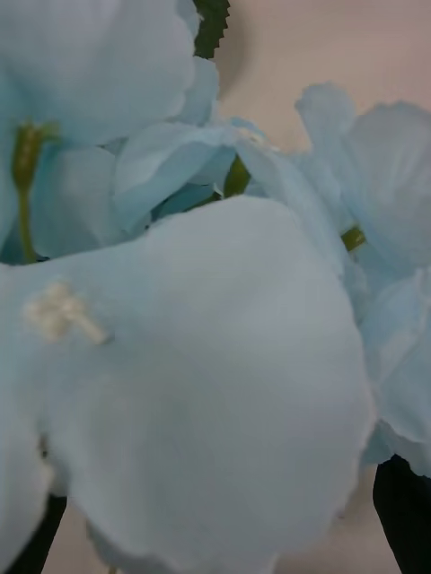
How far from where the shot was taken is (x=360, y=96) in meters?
0.12

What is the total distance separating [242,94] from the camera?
133mm

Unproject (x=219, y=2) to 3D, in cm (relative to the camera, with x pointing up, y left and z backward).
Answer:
(10.1, -0.3, -12.3)

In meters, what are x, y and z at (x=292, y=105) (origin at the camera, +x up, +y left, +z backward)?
(0.067, -0.030, -0.128)

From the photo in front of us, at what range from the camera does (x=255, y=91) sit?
132mm

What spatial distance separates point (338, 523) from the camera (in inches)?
4.54

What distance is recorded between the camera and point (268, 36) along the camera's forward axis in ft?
0.43

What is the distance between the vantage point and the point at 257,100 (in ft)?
0.43

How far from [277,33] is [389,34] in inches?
1.55

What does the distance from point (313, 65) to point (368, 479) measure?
14.5cm

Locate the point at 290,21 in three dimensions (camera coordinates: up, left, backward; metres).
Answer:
(0.100, -0.030, -0.131)

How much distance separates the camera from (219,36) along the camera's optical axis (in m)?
0.12

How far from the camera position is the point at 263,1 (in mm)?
134

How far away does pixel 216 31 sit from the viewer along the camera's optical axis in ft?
0.40
